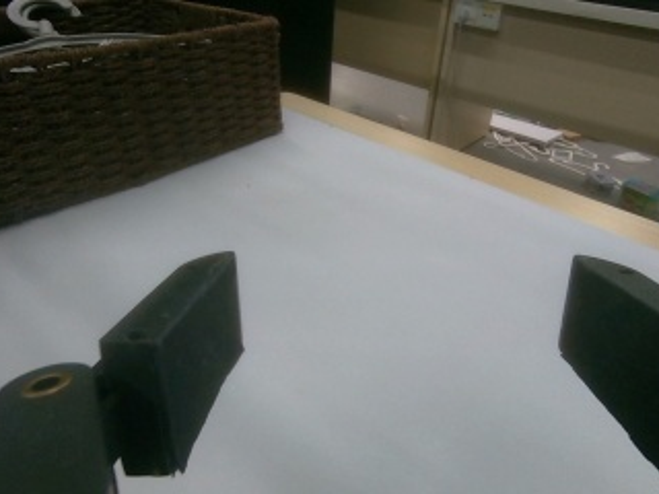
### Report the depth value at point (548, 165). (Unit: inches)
It's roughly 80.6 in from the lens.

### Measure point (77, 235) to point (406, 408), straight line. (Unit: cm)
About 28.6 cm, straight-line.

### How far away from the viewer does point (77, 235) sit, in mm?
About 363 mm from the camera.

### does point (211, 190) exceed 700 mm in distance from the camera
Nope

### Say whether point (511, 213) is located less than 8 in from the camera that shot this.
Nope

